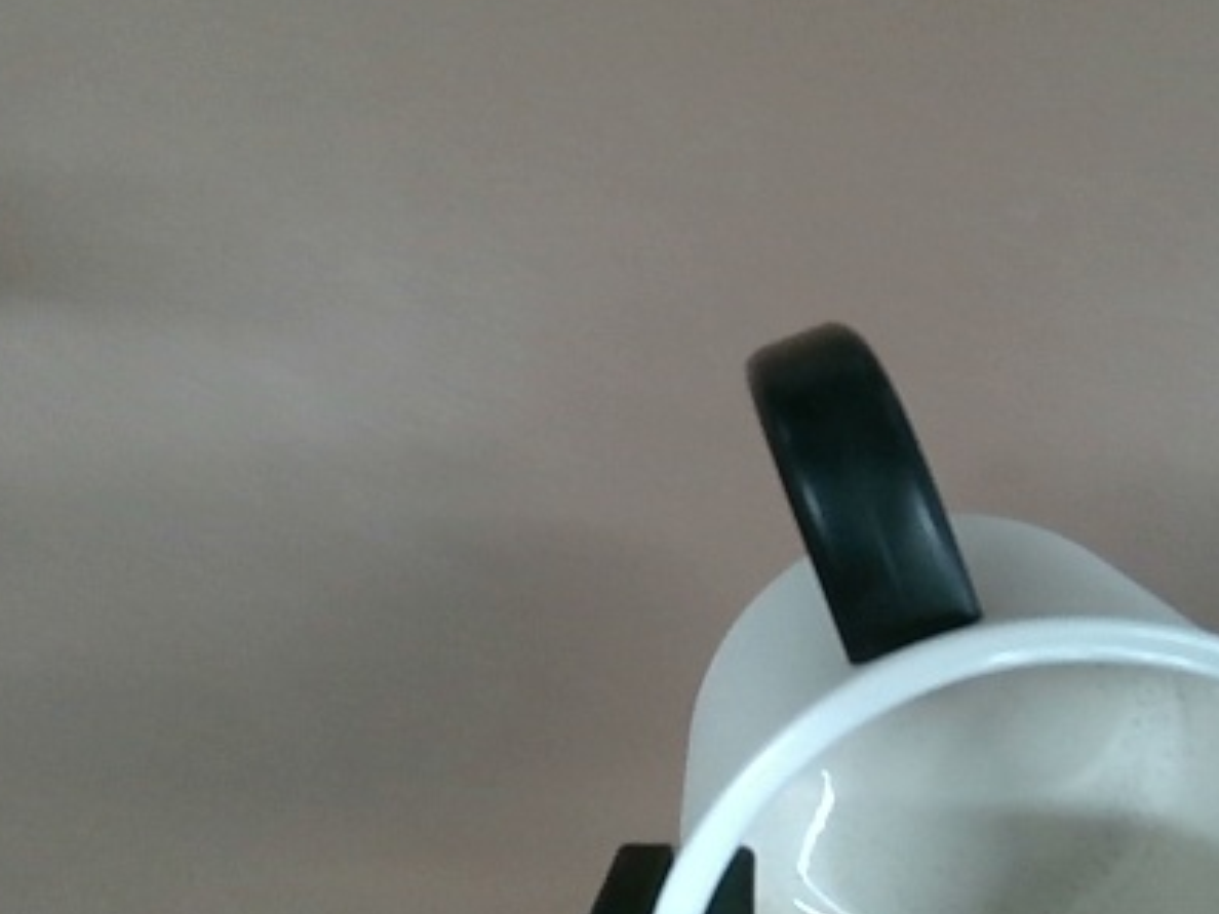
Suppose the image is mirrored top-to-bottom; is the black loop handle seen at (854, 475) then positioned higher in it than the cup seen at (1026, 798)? no
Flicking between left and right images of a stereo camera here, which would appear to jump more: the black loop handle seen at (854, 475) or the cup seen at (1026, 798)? the black loop handle
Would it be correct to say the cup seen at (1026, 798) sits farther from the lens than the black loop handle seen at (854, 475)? yes
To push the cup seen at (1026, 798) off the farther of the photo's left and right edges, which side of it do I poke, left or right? right
